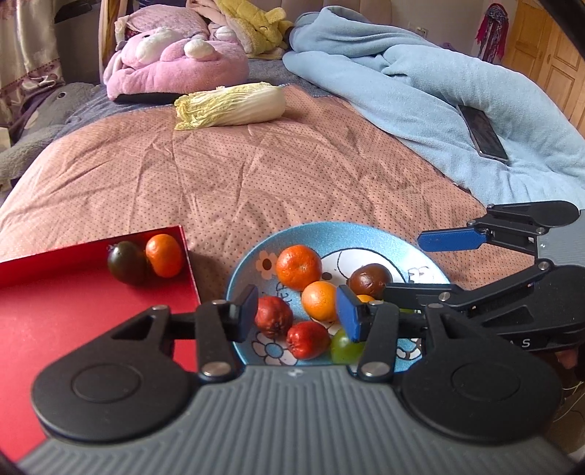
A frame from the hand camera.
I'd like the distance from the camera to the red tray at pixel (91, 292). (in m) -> 0.191 m
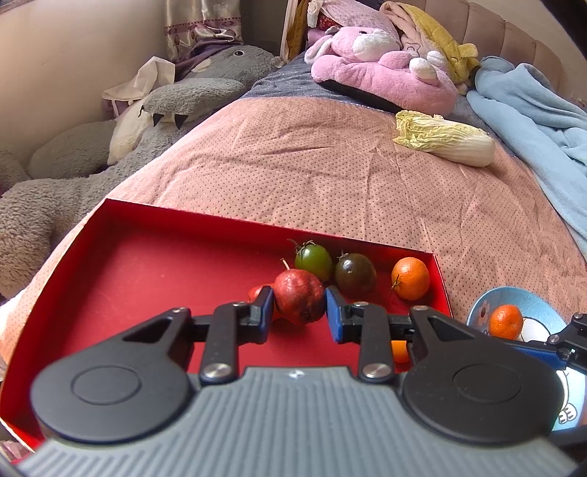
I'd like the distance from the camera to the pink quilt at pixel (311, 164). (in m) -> 0.367 m
